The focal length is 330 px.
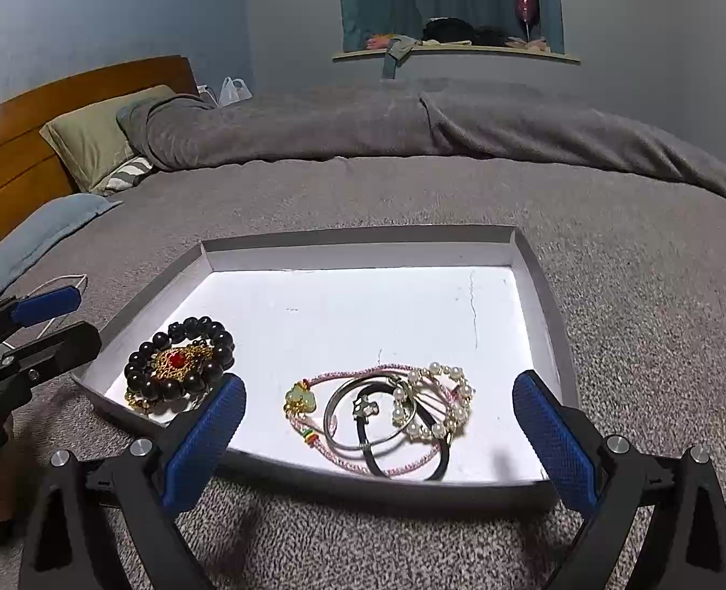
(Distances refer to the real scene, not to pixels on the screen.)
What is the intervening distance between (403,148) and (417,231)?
42.9cm

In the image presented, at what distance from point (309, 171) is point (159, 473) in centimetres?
60.8

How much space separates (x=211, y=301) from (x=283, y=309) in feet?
0.26

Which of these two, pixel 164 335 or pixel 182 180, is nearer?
pixel 164 335

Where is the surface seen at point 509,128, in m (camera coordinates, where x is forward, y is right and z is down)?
(0.524, 0.270, -0.309)

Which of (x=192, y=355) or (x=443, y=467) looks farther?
(x=192, y=355)

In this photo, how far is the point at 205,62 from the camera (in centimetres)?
153.8

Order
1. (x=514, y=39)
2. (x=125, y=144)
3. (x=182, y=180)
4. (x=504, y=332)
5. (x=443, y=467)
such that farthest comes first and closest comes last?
1. (x=514, y=39)
2. (x=125, y=144)
3. (x=182, y=180)
4. (x=504, y=332)
5. (x=443, y=467)

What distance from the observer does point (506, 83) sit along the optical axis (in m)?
0.97

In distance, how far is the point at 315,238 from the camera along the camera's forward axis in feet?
0.91

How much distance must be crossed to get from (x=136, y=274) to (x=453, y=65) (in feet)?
7.07

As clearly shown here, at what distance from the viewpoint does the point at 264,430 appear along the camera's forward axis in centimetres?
16.2

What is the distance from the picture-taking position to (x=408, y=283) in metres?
0.25

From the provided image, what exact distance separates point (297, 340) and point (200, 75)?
212.9 cm

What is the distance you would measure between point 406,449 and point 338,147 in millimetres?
647

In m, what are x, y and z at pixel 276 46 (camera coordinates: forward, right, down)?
(1.854, -0.648, -1.769)

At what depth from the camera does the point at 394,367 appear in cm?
18.3

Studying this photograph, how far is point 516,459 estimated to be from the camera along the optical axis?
126 millimetres

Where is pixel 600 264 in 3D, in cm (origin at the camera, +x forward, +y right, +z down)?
(23.9, 20.8, -2.5)

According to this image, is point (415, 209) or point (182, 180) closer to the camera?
point (415, 209)

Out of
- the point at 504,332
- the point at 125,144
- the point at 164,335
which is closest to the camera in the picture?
the point at 504,332

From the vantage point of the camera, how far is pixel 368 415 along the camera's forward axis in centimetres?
16.1

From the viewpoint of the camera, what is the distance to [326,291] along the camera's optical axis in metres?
0.26
